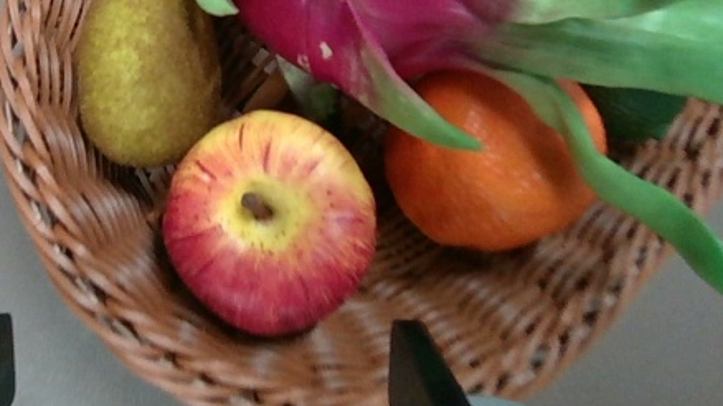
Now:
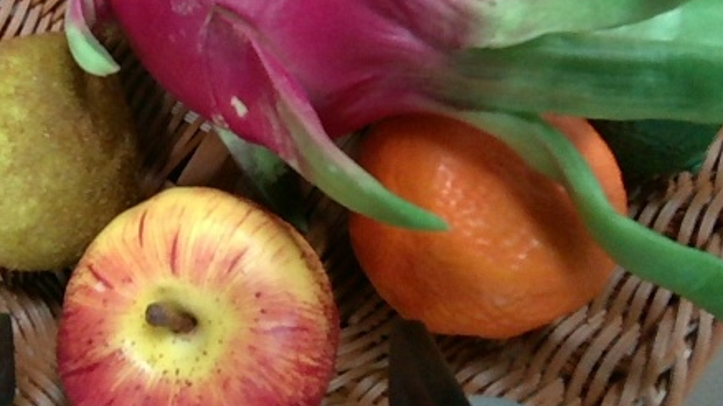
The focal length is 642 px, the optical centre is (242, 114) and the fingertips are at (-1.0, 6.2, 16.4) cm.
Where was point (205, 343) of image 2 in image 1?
[283, 226]
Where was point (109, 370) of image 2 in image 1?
[211, 239]
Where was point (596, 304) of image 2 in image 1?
[571, 234]
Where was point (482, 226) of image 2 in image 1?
[499, 159]
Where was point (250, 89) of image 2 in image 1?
[338, 37]
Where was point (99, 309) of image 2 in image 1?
[205, 193]
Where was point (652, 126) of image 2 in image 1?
[633, 98]
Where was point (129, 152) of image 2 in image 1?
[218, 80]
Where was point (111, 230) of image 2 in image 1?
[214, 136]
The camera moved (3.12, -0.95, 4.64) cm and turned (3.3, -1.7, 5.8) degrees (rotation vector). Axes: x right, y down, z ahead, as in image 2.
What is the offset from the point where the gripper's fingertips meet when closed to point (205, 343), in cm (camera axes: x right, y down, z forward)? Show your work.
In image 1: (283, 226)
Lens distortion: small
Corrected for the turn = (283, 226) rotated by (-3.3, 1.7, -5.8) degrees = (316, 259)
Shift in x = 316 - 205 = 111 px
Pixels from centre = 316 - 242 = 74 px
Depth = (focal length * move right - pixels from centre * move ahead) / shift = (642 * 3.12 - 74 * 4.64) / 111 = (2003.04 - 343.36) / 111 = 1659.68 / 111 = 15.0 cm
Right of the camera = (x - centre x) * depth / focal length = (205 - 242) * 15.0 / 642 = -0.9 cm
Down from the camera = (y - centre y) * depth / focal length = (343 - 114) * 15.0 / 642 = 5.4 cm
Offset = (right, down, depth) - fingertips = (-0.9, 5.4, 15.0) - (-1.0, 6.2, 16.4) = (0.1, -0.8, -1.4) cm
If I closed now, would that point be between the fingertips? yes
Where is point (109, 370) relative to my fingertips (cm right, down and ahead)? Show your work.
In image 1: (211, 239)
Lens distortion: small
Corrected for the turn = (211, 239) rotated by (-3.3, 1.7, -5.8) degrees = (245, 279)
Shift in x = 245 - 109 = 136 px
Pixels from centre = 245 - 242 = 3 px
Depth = (focal length * move right - pixels from centre * move ahead) / shift = (642 * 3.12 - 3 * 4.64) / 136 = (2003.04 - 13.92) / 136 = 1989.12 / 136 = 14.6 cm
Right of the camera = (x - centre x) * depth / focal length = (109 - 242) * 14.6 / 642 = -3.0 cm
Down from the camera = (y - centre y) * depth / focal length = (370 - 114) * 14.6 / 642 = 5.8 cm
Offset = (right, down, depth) - fingertips = (-3.0, 5.8, 14.6) - (-1.0, 6.2, 16.4) = (-2.0, -0.4, -1.8) cm
If I closed now, would that point be between the fingertips? maybe
